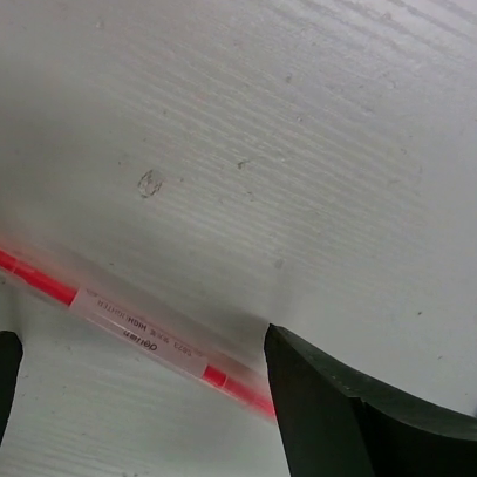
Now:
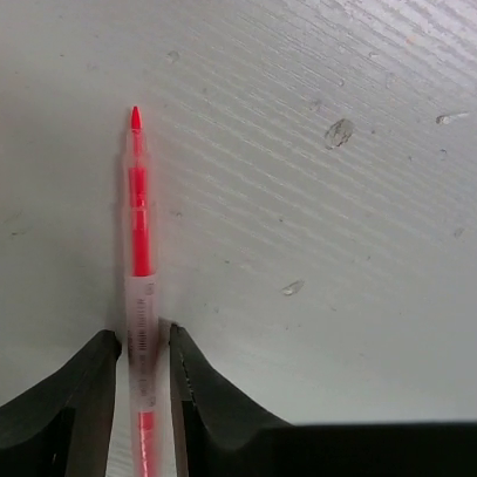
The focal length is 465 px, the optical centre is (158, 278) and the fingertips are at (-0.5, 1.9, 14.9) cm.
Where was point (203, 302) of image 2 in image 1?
[55, 341]
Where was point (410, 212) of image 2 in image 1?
[230, 247]
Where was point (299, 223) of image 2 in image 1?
[129, 265]
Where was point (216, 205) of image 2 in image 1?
[48, 255]
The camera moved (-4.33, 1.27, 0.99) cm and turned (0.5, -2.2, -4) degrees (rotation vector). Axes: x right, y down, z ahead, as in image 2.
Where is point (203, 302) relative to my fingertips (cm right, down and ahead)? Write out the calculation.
Match in image 1: (55, 341)
Lens distortion: small
Corrected for the turn = (55, 341) rotated by (-0.5, 2.2, 4) degrees = (69, 338)
Disparity in x = 69 - 203 = -134 px
Pixels from centre = 69 - 158 = -89 px
Depth = (focal length × move right - pixels from centre × move ahead) / disparity = (465 × (-4.33) - (-89) × 0.99) / (-134) = (-2013.45 - (-88.11)) / (-134) = -1925.34 / (-134) = 14.4 cm
Right of the camera = (x - centre x) × depth / focal length = (203 - 158) × 14.4 / 465 = 1.4 cm
Down from the camera = (y - centre y) × depth / focal length = (302 - 278) × 14.4 / 465 = 0.7 cm
From the fingertips = (right, down, depth) - fingertips = (1.4, 0.7, 14.4) - (-0.5, 1.9, 14.9) = (1.9, -1.2, -0.5) cm
Between the fingers? maybe
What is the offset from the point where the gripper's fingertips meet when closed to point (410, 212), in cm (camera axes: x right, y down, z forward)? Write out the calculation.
Match in image 1: (230, 247)
Lens distortion: small
Corrected for the turn = (230, 247) rotated by (-0.5, 2.2, 4) degrees = (250, 257)
Disparity in x = 250 - 410 = -160 px
Pixels from centre = 250 - 158 = 92 px
Depth = (focal length × move right - pixels from centre × move ahead) / disparity = (465 × (-4.33) - 92 × 0.99) / (-160) = (-2013.45 - 91.08) / (-160) = -2104.53 / (-160) = 13.2 cm
Right of the camera = (x - centre x) × depth / focal length = (410 - 158) × 13.2 / 465 = 7.2 cm
Down from the camera = (y - centre y) × depth / focal length = (212 - 278) × 13.2 / 465 = -1.9 cm
From the fingertips = (right, down, depth) - fingertips = (7.2, -1.9, 13.2) - (-0.5, 1.9, 14.9) = (7.7, -3.8, -1.7) cm
Between the fingers? no
